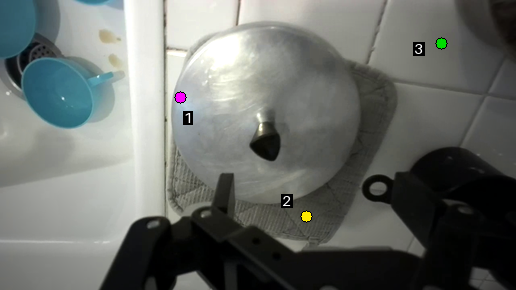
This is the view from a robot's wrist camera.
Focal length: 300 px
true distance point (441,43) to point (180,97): 209 mm
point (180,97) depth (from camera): 223 mm
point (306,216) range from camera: 297 mm
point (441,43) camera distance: 236 mm
